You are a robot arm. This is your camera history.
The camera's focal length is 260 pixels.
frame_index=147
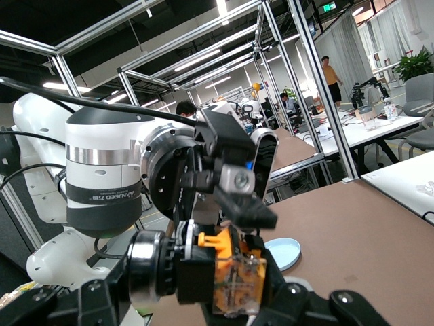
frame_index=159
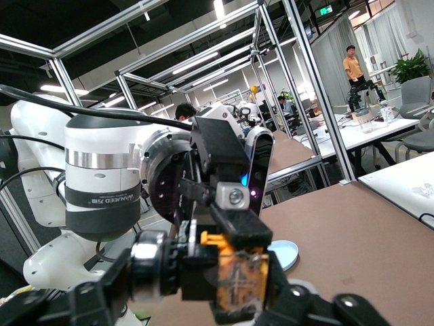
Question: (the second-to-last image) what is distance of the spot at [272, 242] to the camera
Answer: Approximately 99.5 centimeters.

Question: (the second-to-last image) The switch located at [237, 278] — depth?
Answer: Approximately 11.9 centimeters.

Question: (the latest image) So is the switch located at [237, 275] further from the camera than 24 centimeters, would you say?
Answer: No.

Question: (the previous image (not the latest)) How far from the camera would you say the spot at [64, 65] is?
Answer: Approximately 137.4 centimeters.

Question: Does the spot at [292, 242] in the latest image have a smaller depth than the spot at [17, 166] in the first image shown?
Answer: No.

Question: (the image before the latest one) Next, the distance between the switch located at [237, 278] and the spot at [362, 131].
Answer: Approximately 235.1 centimeters.

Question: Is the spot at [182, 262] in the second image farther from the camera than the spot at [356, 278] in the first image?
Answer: No.

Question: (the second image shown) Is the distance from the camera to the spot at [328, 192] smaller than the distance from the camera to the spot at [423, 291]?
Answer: No.

